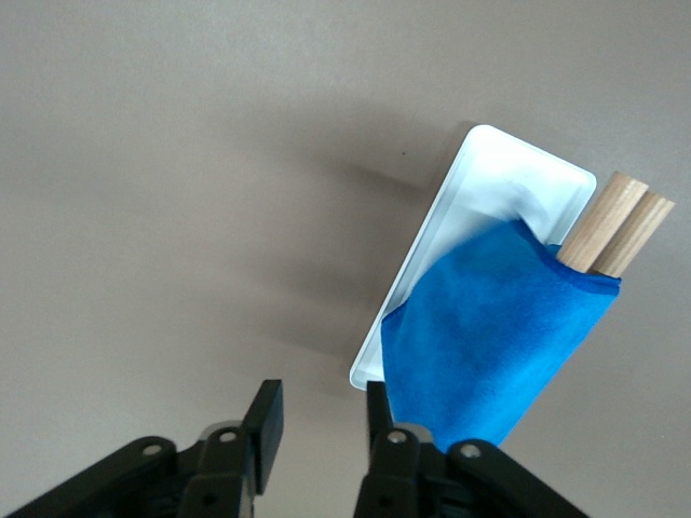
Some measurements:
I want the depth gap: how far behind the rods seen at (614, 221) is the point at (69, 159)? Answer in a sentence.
Compared with the rods seen at (614, 221), the point at (69, 159) is farther from the lens by 4.4 inches.

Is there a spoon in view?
No, there's no spoon.

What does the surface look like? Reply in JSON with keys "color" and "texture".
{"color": "grayish beige", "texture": "smooth"}

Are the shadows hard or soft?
The shadows are soft, with blurry edges.

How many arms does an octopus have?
An octopus has eight arms.

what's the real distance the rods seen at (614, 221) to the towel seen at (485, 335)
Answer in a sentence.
The Euclidean distance from the rods seen at (614, 221) to the towel seen at (485, 335) measures 3.4 inches.

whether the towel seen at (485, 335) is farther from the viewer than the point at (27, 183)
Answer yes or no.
No

